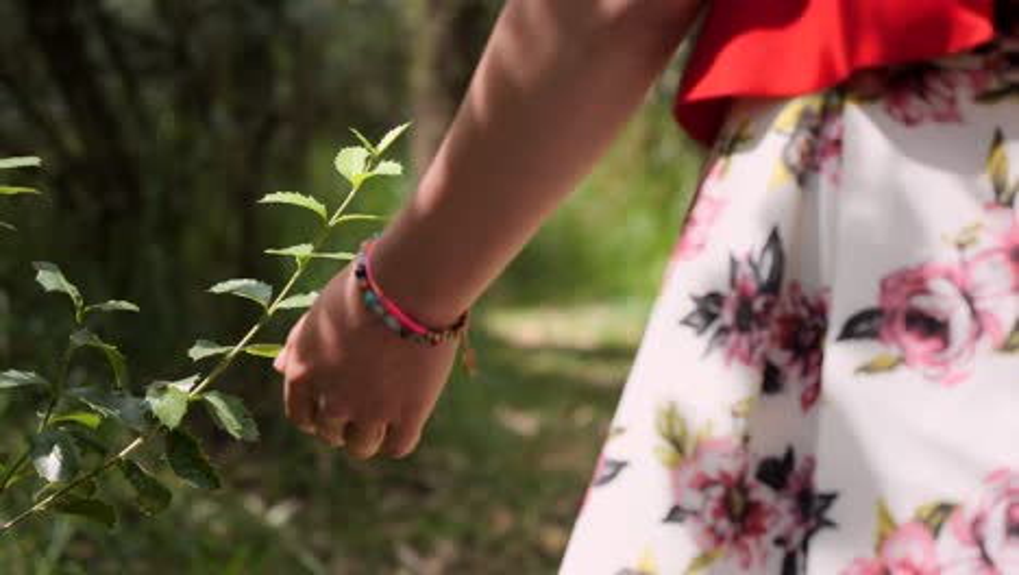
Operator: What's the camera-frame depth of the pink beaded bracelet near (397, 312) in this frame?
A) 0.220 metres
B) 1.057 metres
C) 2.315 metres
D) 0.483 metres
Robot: B
